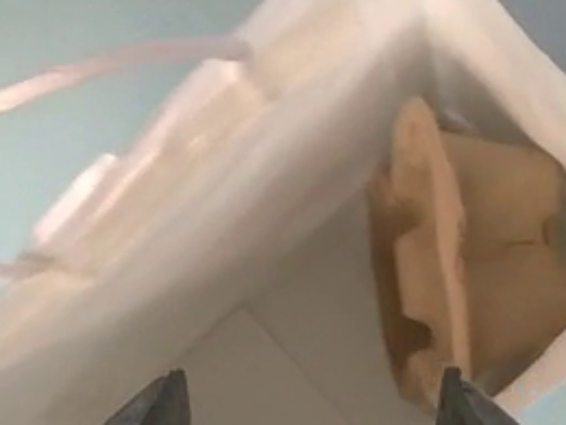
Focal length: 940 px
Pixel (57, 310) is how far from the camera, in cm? 29.2 centimetres
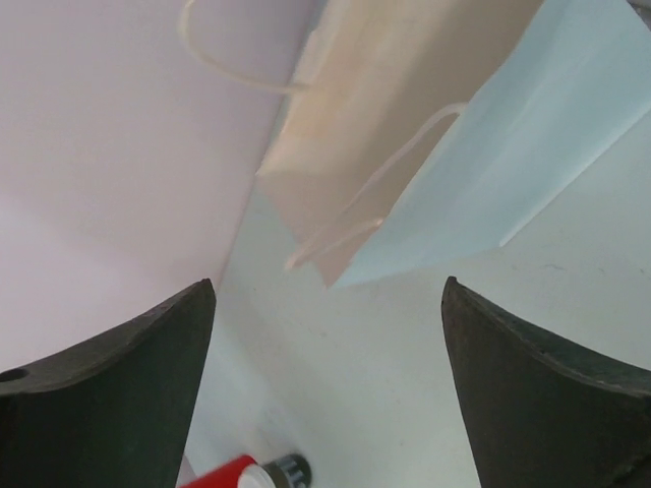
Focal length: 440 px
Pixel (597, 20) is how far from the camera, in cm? 22.5 centimetres
